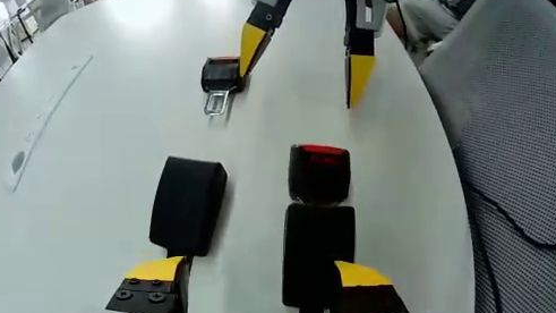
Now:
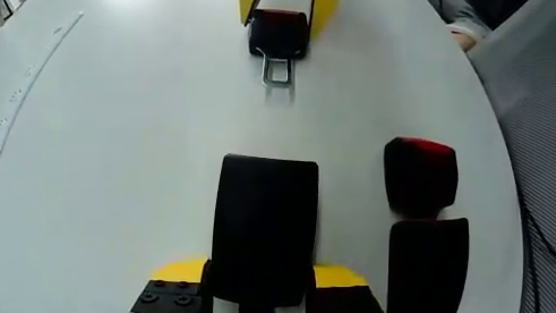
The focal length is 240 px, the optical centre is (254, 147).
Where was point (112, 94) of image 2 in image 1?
[113, 121]
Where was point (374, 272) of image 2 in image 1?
[273, 248]
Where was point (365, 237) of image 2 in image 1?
[267, 220]
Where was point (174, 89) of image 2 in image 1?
[153, 118]
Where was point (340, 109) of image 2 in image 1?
[263, 128]
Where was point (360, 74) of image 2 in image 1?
[289, 100]
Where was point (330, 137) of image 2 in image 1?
[250, 149]
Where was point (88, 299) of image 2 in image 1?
[82, 253]
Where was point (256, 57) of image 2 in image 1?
[210, 93]
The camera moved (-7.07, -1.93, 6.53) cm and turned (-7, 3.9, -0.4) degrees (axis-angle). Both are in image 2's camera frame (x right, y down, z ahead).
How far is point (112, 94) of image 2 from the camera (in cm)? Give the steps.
Match in image 1: (113, 121)
Lens distortion: too large to triangulate
Estimated depth ~ 17.5 cm
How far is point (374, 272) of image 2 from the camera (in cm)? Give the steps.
Match in image 1: (273, 248)
Lens distortion: too large to triangulate
Estimated depth ~ 11.9 cm
